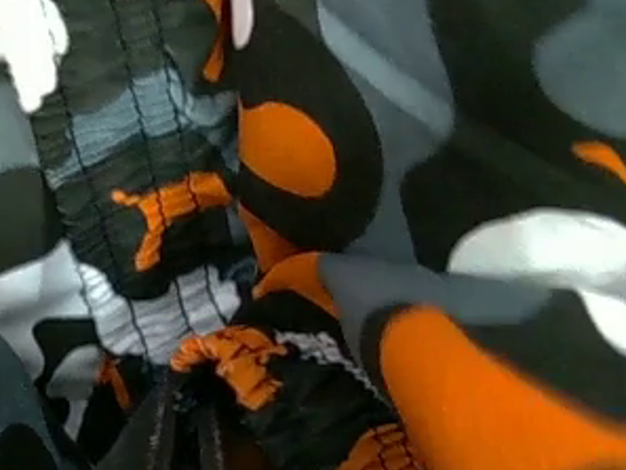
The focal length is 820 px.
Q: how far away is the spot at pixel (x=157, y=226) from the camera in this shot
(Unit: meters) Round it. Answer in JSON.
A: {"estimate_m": 0.13}
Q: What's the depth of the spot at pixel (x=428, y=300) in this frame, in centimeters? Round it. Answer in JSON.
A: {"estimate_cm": 10}
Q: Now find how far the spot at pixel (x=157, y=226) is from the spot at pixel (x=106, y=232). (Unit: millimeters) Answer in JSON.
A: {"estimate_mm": 8}
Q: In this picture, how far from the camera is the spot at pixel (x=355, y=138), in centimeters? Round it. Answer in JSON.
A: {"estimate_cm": 11}
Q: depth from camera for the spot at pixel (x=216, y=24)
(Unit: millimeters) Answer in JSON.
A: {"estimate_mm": 130}
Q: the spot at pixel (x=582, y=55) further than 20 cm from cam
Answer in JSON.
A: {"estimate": false}
